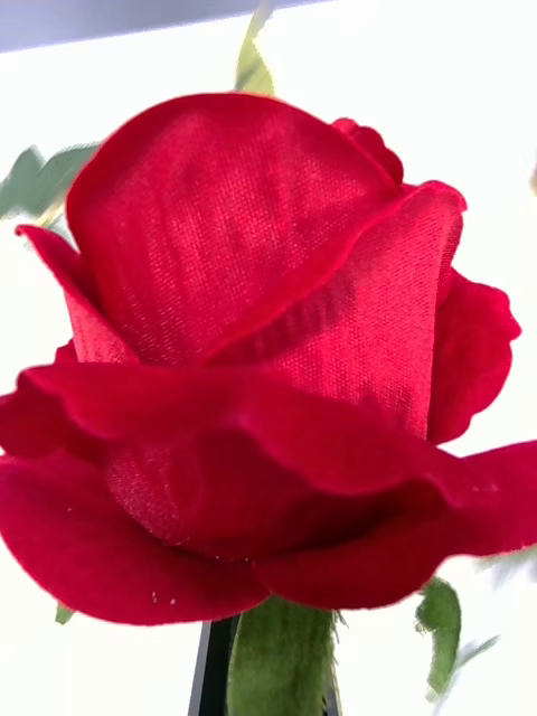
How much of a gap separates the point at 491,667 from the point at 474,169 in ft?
1.237

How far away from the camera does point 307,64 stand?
1.135 ft

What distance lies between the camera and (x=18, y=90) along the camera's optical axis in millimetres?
306

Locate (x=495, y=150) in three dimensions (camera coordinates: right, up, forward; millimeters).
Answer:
(192, 175, 365)

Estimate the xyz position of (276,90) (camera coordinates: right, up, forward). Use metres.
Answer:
(0.008, 0.209, 0.339)

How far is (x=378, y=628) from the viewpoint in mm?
294

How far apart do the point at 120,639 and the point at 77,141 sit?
0.332m

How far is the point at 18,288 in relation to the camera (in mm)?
286

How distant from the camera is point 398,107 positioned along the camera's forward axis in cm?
35.5

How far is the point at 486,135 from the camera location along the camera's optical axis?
0.365 m

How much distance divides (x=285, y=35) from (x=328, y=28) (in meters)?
0.038

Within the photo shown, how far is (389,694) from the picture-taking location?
0.950 ft

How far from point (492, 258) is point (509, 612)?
266 millimetres

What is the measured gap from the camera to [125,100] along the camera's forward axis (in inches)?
12.49

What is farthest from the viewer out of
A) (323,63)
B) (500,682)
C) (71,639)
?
(323,63)

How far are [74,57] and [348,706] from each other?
19.26 inches

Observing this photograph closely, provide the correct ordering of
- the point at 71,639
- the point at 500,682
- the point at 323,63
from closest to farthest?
the point at 71,639
the point at 500,682
the point at 323,63

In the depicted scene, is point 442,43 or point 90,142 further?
point 442,43

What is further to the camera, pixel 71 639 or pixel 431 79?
pixel 431 79

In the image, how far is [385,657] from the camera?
0.959 feet

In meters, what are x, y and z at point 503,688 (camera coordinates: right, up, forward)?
(0.166, -0.231, 0.303)

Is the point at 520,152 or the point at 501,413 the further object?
the point at 520,152

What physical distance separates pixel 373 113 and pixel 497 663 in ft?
1.383
